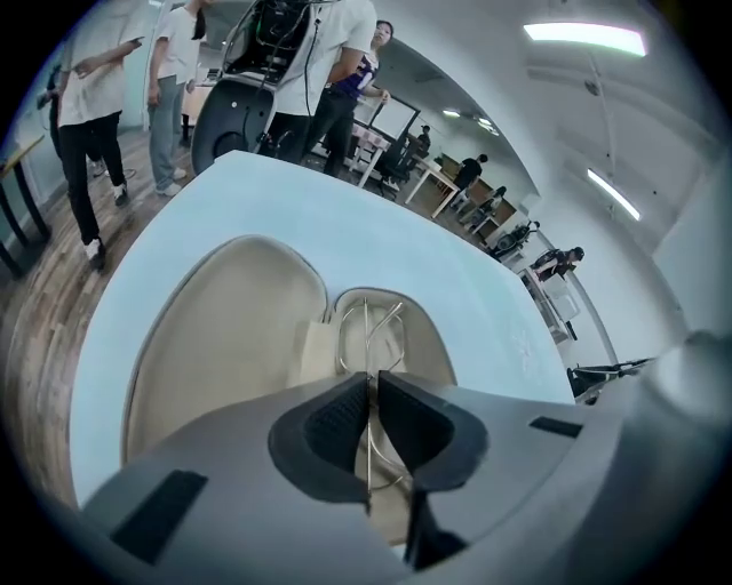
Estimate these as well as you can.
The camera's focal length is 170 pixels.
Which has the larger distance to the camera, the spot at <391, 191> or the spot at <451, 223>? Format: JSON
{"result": "spot at <451, 223>"}
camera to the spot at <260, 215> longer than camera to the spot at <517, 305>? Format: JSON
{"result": false}
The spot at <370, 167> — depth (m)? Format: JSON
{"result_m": 1.65}
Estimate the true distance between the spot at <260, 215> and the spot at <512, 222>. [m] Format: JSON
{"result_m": 5.76}
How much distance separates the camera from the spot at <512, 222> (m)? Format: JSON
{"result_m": 3.78}
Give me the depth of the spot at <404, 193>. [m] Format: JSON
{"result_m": 2.83}
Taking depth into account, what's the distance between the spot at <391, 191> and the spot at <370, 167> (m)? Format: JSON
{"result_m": 0.93}
